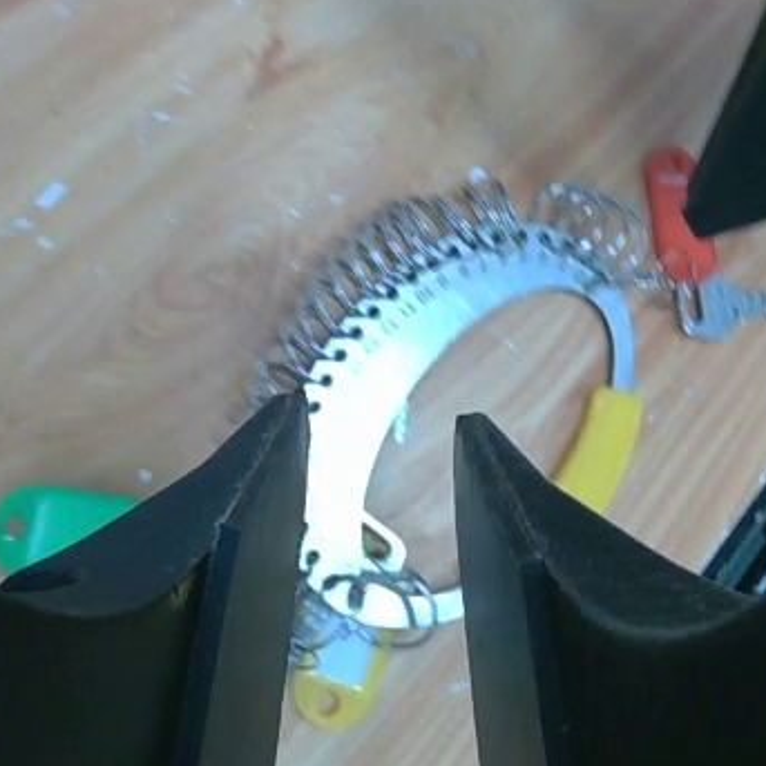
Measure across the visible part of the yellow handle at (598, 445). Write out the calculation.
True size ≈ 1.8 cm
Opposite edges: (576, 436), (629, 459)
Size in the image = √((629 - 576)² + (459 - 436)²) = 58 px
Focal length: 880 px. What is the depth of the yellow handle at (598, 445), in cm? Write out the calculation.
Distance from the camera = focal length × true size / size in the image = 880 × 1.8 / 58 = 27.3 cm
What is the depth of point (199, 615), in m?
0.068
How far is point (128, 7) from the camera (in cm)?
25.0
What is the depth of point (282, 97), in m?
0.259
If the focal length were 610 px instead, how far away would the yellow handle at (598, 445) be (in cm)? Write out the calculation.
Distance from the camera = focal length × true size / size in the image = 610 × 1.8 / 58 = 18.9 cm
